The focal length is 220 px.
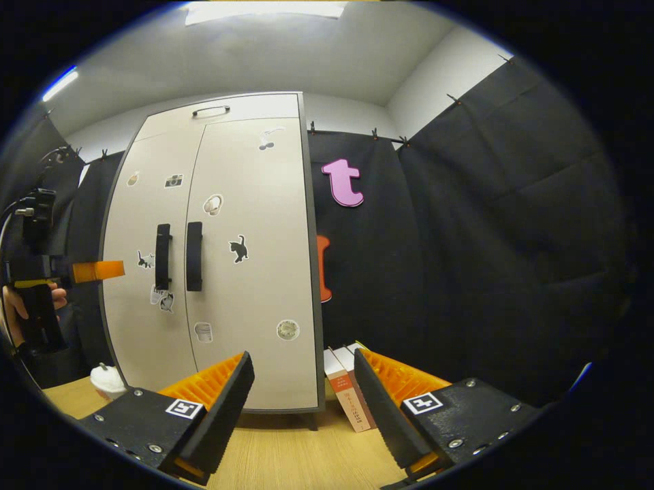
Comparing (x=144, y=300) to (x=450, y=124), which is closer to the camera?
(x=144, y=300)

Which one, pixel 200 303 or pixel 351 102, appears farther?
pixel 351 102

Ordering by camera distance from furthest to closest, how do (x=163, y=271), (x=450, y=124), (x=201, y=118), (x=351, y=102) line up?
(x=351, y=102) > (x=450, y=124) > (x=201, y=118) > (x=163, y=271)

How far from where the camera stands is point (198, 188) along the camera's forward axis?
0.421 metres

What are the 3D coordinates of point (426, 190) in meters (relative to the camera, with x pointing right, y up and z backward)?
(0.530, 0.326, -1.037)

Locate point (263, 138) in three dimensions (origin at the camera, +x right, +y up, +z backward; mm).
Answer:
(-153, 314, -484)

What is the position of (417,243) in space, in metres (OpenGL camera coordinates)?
(0.464, 0.012, -1.042)

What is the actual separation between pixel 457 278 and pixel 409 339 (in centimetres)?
40.1

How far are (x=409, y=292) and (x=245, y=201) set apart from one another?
874 mm

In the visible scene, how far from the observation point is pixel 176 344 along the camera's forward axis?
13.44 inches

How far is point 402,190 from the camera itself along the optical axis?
3.602 feet

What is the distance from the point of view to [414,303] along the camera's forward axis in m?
0.972

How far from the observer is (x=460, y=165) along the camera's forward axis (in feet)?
2.613

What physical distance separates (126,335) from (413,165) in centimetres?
148.9

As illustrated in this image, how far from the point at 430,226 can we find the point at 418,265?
222 mm

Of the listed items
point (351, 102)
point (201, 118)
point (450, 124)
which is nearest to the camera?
point (201, 118)

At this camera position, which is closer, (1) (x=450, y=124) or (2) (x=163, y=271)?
(2) (x=163, y=271)

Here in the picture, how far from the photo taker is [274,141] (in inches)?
19.15

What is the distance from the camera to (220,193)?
430 mm

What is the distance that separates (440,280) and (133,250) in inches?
45.47

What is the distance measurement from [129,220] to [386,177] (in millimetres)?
1151

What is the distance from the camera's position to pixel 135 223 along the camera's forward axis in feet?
1.222

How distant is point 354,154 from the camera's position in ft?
3.678
